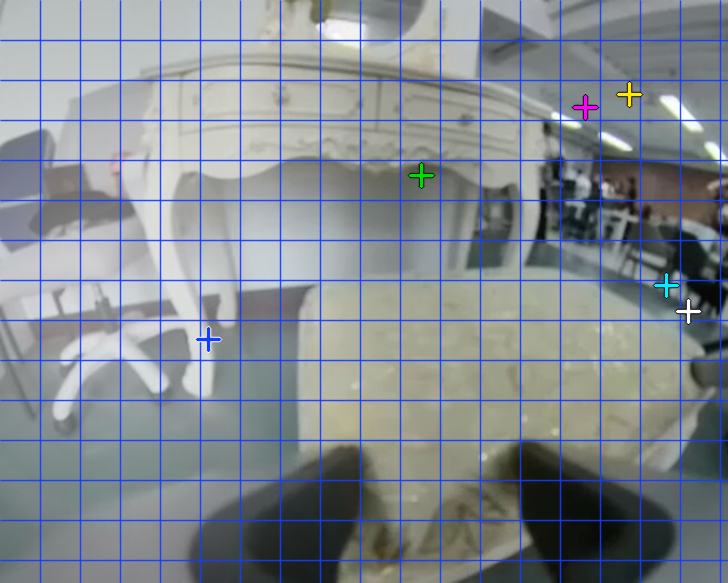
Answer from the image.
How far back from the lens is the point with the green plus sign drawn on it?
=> 1.01 metres
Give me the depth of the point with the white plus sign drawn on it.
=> 1.08 metres
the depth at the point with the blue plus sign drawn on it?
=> 0.67 metres
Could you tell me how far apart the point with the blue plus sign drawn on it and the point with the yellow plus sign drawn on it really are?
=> 5.53 metres
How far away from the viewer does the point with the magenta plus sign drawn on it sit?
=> 3.59 metres
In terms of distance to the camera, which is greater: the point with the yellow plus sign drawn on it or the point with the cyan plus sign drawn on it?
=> the point with the yellow plus sign drawn on it
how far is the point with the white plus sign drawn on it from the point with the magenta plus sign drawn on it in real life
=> 4.77 metres
